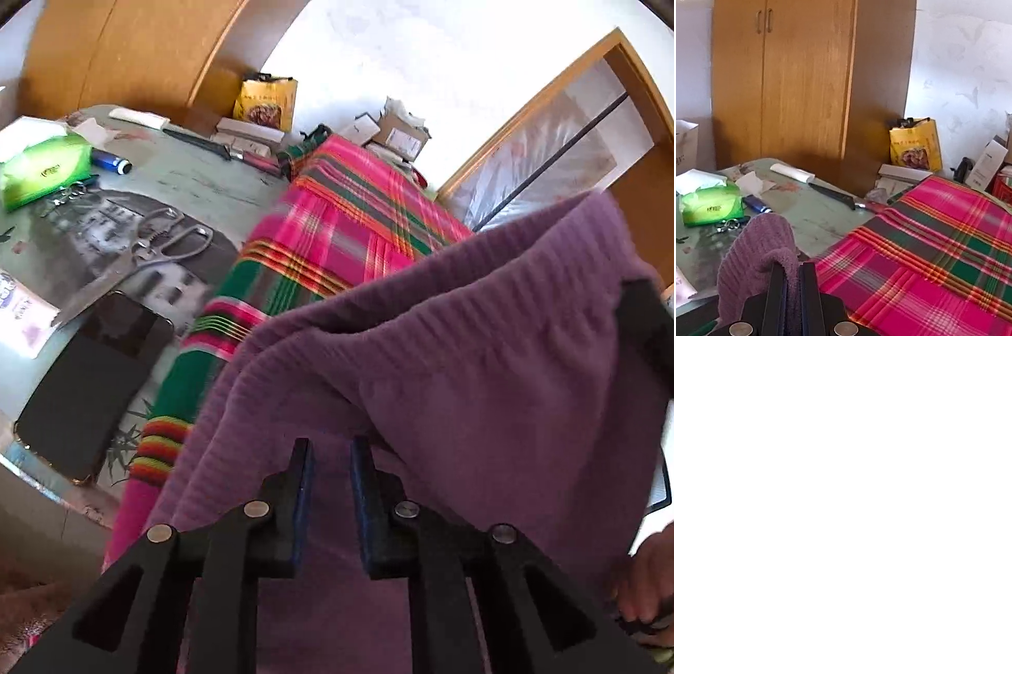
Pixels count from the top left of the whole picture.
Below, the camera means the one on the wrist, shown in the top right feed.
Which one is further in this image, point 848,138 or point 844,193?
point 848,138

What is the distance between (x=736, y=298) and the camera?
0.122 meters

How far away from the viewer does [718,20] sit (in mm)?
1239

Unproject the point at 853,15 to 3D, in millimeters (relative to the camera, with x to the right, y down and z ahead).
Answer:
(47, -503, 898)

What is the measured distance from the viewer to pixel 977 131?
4.264 feet

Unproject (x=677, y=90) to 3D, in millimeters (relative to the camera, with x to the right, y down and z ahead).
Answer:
(-801, -402, 1269)

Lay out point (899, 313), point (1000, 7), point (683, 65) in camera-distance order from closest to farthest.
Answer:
point (899, 313) → point (1000, 7) → point (683, 65)

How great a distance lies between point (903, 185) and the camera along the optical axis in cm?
135.6

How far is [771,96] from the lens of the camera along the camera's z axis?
1.183 meters

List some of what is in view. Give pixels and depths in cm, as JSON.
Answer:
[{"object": "cluttered table", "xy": [827, 219], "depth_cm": 65.1}, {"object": "tall wooden wardrobe", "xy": [808, 21], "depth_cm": 98.5}]

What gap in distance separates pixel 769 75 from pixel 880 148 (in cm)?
58.6

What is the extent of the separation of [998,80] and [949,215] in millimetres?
993

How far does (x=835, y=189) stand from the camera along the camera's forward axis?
0.781 metres

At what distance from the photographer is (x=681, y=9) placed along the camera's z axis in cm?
112.3

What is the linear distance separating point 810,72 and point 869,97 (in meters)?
0.242

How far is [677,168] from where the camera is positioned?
3.754ft

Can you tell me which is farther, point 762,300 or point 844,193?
point 844,193

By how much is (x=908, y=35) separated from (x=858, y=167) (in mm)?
674
